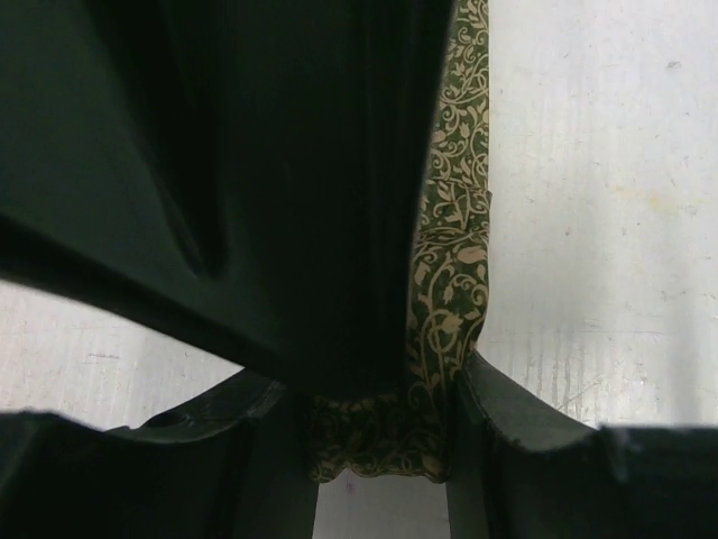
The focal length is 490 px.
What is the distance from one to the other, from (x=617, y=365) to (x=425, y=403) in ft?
0.251

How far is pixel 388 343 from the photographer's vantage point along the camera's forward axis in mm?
71

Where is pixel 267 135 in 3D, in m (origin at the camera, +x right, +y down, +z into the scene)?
(-0.009, -0.013, 0.048)

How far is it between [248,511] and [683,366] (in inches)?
5.45

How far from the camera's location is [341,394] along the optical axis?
7.5 cm

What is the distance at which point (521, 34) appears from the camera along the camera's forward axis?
17.3 cm

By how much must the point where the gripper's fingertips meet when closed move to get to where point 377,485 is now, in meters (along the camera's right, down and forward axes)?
(-0.002, 0.047, -0.003)

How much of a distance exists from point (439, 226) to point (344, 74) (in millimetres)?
81

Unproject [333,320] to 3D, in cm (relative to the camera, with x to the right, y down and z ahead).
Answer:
(-0.3, 0.7, 6.5)

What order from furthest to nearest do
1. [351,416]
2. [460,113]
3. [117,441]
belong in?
[460,113], [351,416], [117,441]

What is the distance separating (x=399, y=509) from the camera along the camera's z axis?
144 millimetres

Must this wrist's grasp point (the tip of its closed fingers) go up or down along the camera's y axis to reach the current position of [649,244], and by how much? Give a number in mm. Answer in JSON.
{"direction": "up", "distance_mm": 27}

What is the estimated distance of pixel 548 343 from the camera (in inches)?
5.87

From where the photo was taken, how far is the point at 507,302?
6.03 inches

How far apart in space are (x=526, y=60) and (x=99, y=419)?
189 millimetres

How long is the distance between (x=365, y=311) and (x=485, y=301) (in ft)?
0.189

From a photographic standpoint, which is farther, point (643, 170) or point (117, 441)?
point (643, 170)

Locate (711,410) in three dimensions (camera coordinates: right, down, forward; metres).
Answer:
(0.109, 0.043, 0.139)

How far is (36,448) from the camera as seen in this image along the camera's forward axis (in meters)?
0.035

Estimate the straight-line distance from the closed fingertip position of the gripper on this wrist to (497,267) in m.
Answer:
0.043

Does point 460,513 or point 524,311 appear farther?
point 524,311

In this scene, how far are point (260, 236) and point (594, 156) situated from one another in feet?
0.471

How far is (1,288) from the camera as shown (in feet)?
0.577

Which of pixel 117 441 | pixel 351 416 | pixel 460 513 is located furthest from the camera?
pixel 351 416

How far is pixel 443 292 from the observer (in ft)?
0.375

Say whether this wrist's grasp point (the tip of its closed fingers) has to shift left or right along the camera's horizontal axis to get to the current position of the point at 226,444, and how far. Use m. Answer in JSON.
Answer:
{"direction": "left", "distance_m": 0.025}

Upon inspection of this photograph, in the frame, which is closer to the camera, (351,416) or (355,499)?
(351,416)
